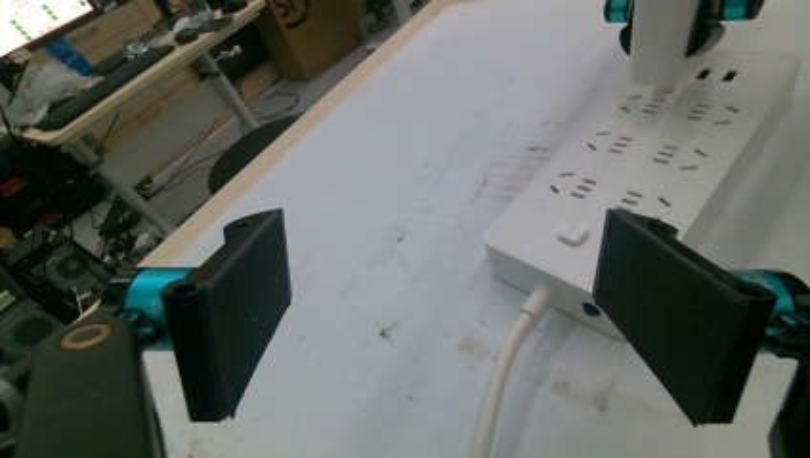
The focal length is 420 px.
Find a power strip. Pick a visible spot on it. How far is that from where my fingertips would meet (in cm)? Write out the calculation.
Where the fingertips would meet: at (440, 256), depth ~ 11.4 cm
Power strip: at (660, 159), depth ~ 23.0 cm
Forward = object depth - fingertip depth = 23.0 - 11.4 = 11.6 cm
Right of the fingertips ~ 13.3 cm
Down from the fingertips ~ -4.7 cm
Straight-line distance = sqrt(forward**2 + right**2 + down**2) = sqrt(11.6**2 + 13.3**2 + (-4.7)**2) = 18.3 cm
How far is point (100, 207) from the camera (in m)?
2.191
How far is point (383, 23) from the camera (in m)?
2.951
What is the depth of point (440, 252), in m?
0.277
